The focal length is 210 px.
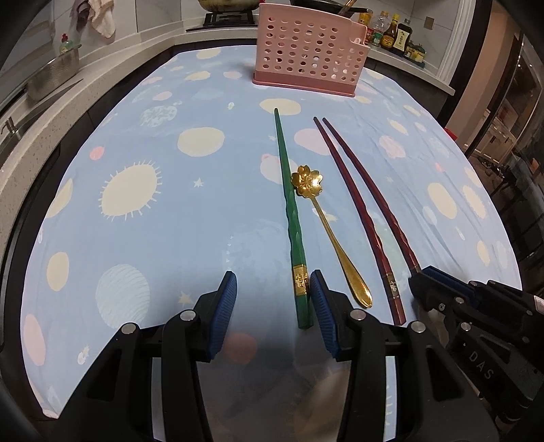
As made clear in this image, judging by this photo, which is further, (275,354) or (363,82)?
(363,82)

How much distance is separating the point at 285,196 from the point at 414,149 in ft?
0.741

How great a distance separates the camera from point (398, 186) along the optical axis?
189 mm

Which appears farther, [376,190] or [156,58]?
[156,58]

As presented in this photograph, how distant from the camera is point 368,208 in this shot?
0.167 metres

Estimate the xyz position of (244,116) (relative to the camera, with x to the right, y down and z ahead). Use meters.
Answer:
(-0.033, -0.124, 0.225)

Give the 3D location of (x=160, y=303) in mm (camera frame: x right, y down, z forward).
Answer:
(-70, 52, 110)

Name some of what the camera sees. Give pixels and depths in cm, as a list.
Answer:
- cloth-covered table (136, 190): 15.4 cm
- green chopstick (292, 217): 15.3 cm
- gold flower spoon (326, 231): 15.1 cm

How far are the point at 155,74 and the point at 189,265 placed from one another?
1.466ft

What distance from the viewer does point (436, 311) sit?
0.390 ft

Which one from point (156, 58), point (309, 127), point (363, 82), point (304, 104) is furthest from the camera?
point (156, 58)

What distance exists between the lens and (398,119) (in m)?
0.289

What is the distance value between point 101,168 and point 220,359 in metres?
0.214

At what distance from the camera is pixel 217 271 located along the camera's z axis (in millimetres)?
127

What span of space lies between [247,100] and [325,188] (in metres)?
0.175

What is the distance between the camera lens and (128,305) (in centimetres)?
10.5

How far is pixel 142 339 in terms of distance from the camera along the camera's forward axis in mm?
65

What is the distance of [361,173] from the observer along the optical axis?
0.190 metres
